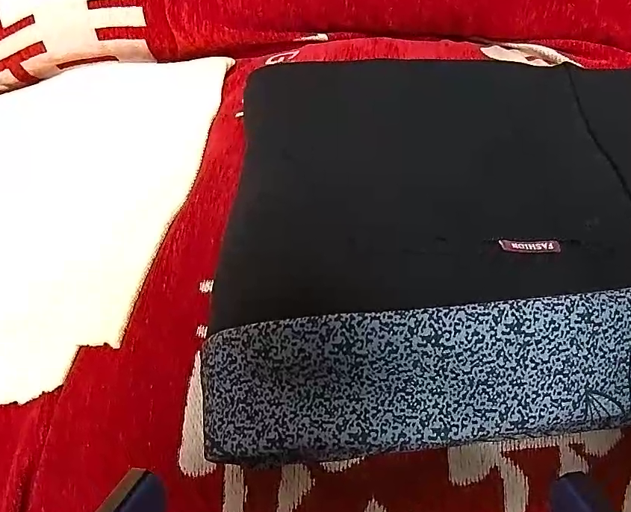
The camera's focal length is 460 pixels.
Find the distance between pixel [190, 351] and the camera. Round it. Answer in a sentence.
The distance from the camera to pixel [190, 351] is 8 inches.
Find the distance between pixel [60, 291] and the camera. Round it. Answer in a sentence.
The distance from the camera to pixel [60, 291] is 10 inches.
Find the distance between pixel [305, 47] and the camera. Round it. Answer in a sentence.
The distance from the camera to pixel [305, 47] is 16 inches.
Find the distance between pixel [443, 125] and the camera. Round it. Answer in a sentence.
The distance from the camera to pixel [443, 125] is 8 inches.
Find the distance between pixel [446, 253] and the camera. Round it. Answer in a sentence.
The distance from the camera to pixel [446, 253] is 6 inches.
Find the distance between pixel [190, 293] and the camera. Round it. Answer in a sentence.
The distance from the camera to pixel [190, 293] is 9 inches.
